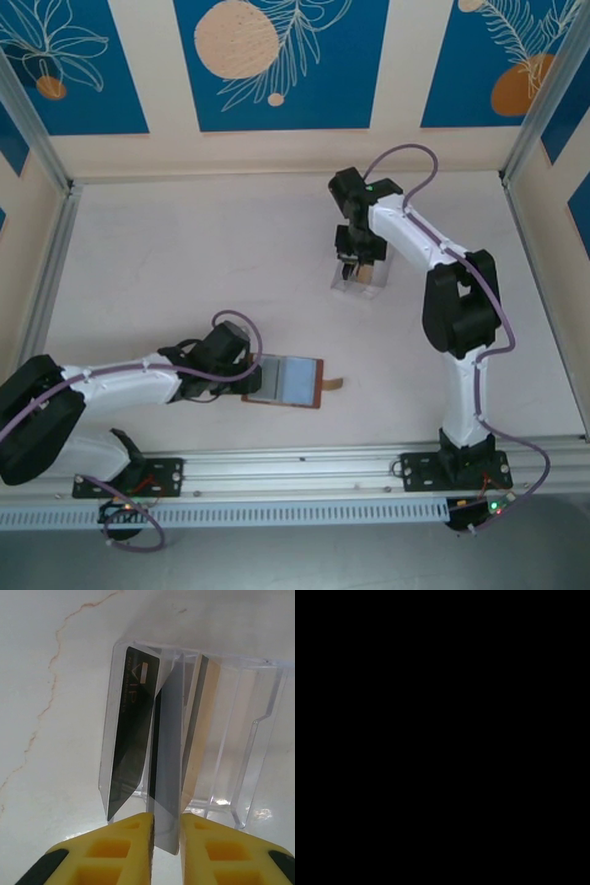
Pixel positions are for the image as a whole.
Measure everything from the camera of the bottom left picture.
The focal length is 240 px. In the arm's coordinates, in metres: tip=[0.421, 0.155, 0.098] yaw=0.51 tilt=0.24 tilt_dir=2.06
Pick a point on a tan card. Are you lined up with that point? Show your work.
Tan card: pixel (202, 725)
Going straight down, the gripper lands at: (166, 758)
Error right in the image ≈ 0.024 m
Error up in the image ≈ 0.024 m
Image right, in the arm's axes = (cos(yaw), sin(yaw)) = (cos(0.51), sin(0.51)) = (0.873, 0.488)
Image up, in the arm's axes = (-sin(yaw), cos(yaw)) = (-0.488, 0.873)
Move = error right × image right + error up × image up = 0.024 × (0.873, 0.488) + 0.024 × (-0.488, 0.873) = (0.009, 0.033) m
Goal = tip + move = (0.421, 0.155) + (0.009, 0.033) = (0.430, 0.188) m
Distance to move = √(0.009² + 0.033²) = 0.034 m
Lined up (within 0.02 m)? 0.034 ≥ 0.02, so no
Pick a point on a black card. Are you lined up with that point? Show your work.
Black card: pixel (127, 725)
Going straight down, the gripper lands at: (166, 758)
Error right in the image ≈ -0.022 m
Error up in the image ≈ 0.031 m
Image right, in the arm's axes = (cos(yaw), sin(yaw)) = (cos(0.51), sin(0.51)) = (0.873, 0.488)
Image up, in the arm's axes = (-sin(yaw), cos(yaw)) = (-0.488, 0.873)
Move = error right × image right + error up × image up = -0.022 × (0.873, 0.488) + 0.031 × (-0.488, 0.873) = (-0.034, 0.016) m
Goal = tip + move = (0.421, 0.155) + (-0.034, 0.016) = (0.387, 0.171) m
Distance to move = √((-0.034)² + 0.016²) = 0.038 m
Lined up (within 0.02 m)? 0.038 ≥ 0.02, so no
